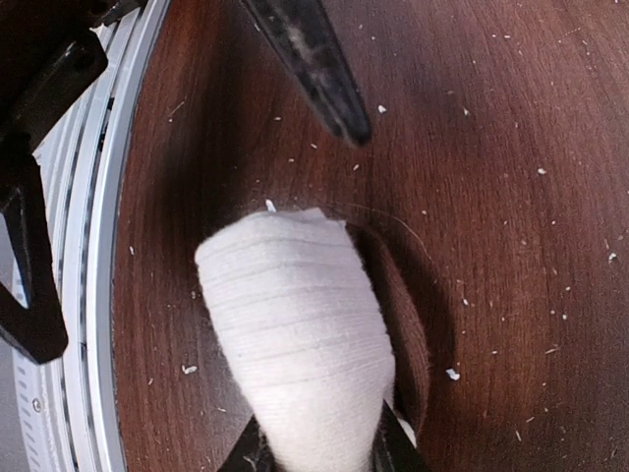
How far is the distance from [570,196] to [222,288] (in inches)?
4.24

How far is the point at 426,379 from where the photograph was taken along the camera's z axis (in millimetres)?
89

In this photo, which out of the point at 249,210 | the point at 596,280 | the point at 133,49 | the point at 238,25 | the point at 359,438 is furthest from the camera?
the point at 133,49

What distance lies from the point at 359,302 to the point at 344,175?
0.05 metres

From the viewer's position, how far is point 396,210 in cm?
10.6

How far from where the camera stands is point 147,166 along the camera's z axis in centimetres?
14.7

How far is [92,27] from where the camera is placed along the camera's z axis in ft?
0.25

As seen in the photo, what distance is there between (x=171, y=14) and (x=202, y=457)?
0.25m

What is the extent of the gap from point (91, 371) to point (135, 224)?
0.09 metres

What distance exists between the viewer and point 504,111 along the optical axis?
0.324 feet

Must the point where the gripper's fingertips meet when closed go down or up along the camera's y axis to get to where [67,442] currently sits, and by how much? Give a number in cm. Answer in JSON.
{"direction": "down", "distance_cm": 7.9}

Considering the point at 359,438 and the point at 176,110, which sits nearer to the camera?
the point at 359,438

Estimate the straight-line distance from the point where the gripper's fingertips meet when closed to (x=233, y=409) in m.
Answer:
0.04

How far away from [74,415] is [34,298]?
0.13 meters

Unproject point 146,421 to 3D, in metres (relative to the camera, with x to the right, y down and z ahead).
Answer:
(-0.081, 0.088, 0.126)

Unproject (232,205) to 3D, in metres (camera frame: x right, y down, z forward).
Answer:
(-0.033, -0.011, 0.127)

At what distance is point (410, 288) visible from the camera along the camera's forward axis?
0.10 meters

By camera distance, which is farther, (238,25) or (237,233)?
(238,25)

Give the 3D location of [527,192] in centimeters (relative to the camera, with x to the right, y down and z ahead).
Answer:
(6.7, -1.3, 9.3)

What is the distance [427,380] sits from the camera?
0.293ft

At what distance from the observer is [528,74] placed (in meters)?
0.10

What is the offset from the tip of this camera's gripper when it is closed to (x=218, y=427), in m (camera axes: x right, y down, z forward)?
(-0.041, 0.022, 0.022)

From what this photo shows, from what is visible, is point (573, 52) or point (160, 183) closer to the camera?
point (573, 52)

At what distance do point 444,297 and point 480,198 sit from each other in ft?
0.11

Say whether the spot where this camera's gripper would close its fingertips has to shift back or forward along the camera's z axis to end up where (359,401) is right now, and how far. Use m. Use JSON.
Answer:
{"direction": "back", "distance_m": 0.029}

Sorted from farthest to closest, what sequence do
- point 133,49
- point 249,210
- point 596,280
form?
1. point 133,49
2. point 249,210
3. point 596,280

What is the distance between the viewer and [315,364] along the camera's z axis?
0.202 ft
